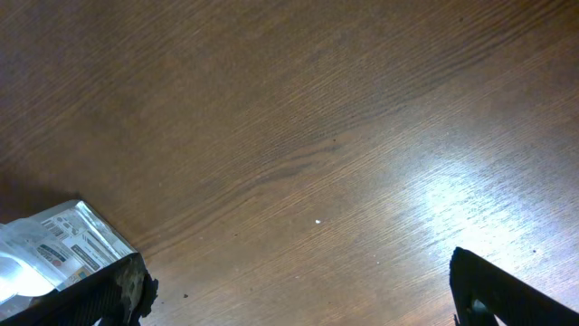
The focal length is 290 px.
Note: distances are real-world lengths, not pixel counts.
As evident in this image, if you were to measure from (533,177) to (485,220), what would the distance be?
65mm

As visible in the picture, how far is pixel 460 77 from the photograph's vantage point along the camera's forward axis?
11.19 inches

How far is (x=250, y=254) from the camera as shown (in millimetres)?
332

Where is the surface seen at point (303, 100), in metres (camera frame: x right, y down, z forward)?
(0.017, -0.061, 0.292)

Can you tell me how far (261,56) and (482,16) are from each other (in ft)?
0.69

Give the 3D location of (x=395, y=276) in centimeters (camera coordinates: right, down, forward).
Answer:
(12.5, 13.2, 33.6)

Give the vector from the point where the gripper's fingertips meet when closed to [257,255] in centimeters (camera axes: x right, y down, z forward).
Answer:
(-3.3, 7.2, 23.8)

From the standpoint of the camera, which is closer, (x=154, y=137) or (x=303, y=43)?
(x=303, y=43)

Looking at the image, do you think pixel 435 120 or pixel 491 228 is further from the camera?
pixel 491 228

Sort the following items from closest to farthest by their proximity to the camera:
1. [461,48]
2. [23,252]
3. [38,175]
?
[23,252] < [461,48] < [38,175]

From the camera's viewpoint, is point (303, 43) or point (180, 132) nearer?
point (303, 43)

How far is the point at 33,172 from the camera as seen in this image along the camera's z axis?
12.37 inches

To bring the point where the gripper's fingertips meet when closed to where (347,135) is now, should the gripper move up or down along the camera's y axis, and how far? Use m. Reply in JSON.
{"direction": "up", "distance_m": 0.062}

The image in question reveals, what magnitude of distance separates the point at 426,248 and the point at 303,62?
242 mm

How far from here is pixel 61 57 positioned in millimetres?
286

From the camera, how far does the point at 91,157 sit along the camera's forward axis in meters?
0.31

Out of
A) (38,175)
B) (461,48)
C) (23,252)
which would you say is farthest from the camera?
(38,175)

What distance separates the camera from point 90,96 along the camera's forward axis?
29.4 cm

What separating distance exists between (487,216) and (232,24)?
1.088ft

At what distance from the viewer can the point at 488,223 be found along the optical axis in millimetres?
318

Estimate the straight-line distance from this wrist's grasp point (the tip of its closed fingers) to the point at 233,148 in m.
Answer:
0.22

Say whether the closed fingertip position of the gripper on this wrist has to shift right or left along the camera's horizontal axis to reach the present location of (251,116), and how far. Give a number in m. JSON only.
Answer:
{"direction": "left", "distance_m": 0.036}

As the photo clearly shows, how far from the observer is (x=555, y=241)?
0.32m

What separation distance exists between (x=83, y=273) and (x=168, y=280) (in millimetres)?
92

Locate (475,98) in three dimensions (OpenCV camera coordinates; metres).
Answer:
(0.187, -0.063, 0.288)

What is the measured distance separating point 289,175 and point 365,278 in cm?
15.1

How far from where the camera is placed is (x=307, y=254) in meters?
0.33
